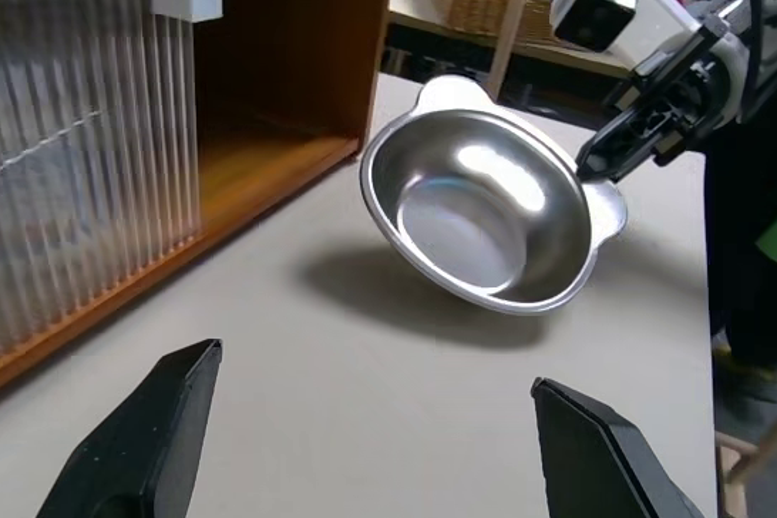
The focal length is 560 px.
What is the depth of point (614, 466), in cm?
8.1
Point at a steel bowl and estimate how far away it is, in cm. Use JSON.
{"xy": [473, 194], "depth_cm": 34.8}
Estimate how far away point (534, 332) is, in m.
0.326
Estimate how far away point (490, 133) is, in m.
0.340
